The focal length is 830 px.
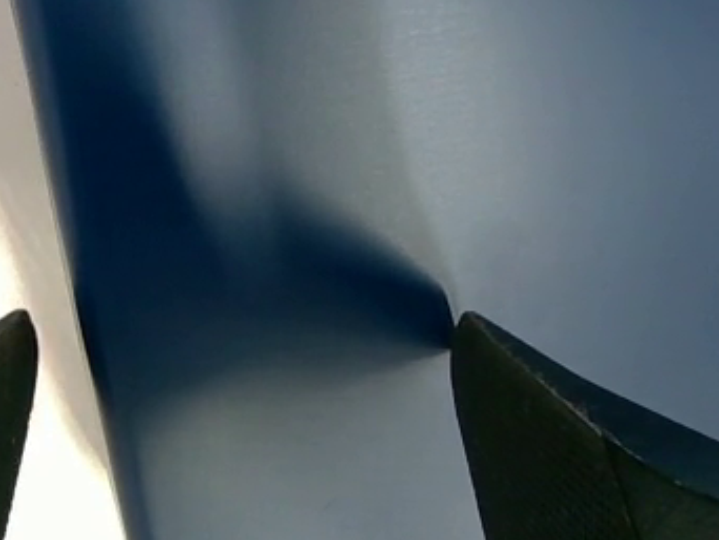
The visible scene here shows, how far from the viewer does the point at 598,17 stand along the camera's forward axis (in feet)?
0.464

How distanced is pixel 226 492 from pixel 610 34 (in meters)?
0.104

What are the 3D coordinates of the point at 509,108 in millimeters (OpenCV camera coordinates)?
(25, -27, 142)

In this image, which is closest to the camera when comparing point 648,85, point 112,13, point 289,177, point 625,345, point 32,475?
point 112,13

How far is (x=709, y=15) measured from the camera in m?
0.151

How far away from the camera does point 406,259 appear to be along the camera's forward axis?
145 millimetres

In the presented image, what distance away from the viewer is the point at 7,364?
12.3 cm

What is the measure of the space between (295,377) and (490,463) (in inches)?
1.42

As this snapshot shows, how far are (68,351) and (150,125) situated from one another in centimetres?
9.7

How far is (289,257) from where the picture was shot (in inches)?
5.32

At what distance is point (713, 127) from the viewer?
0.162 metres

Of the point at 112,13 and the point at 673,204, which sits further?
the point at 673,204

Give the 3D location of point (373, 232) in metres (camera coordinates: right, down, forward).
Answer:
(0.002, -0.006, 0.140)

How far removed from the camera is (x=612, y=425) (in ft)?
0.324

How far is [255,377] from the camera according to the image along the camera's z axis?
0.142 m

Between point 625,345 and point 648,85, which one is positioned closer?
point 648,85

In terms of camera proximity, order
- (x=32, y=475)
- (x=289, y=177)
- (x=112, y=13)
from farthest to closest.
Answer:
(x=32, y=475) > (x=289, y=177) > (x=112, y=13)

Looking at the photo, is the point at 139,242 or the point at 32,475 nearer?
the point at 139,242

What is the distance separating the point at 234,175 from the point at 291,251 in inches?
0.66

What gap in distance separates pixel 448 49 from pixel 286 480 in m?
0.082

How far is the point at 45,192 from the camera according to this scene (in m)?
0.176

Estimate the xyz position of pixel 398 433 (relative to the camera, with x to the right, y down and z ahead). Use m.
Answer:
(0.007, 0.031, 0.160)

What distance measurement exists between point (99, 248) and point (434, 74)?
5.9 cm
